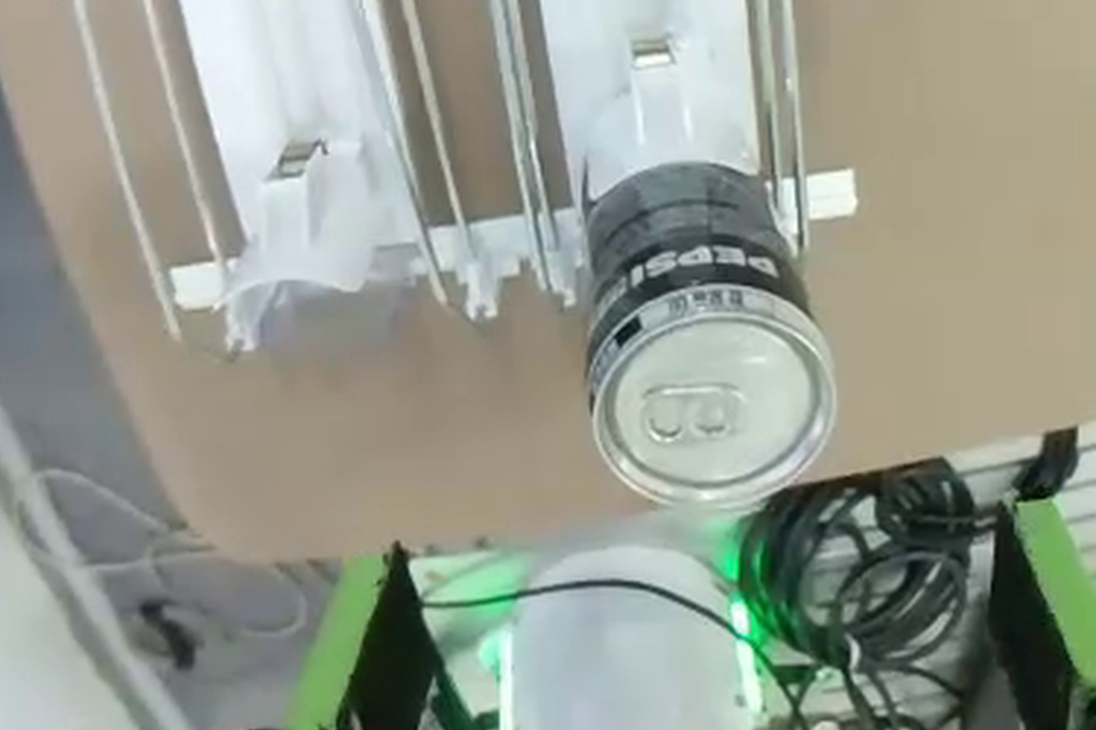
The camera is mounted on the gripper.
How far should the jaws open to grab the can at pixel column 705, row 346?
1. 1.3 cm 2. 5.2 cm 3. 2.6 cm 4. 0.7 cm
2
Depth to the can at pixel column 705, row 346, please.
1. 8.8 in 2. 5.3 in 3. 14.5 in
1
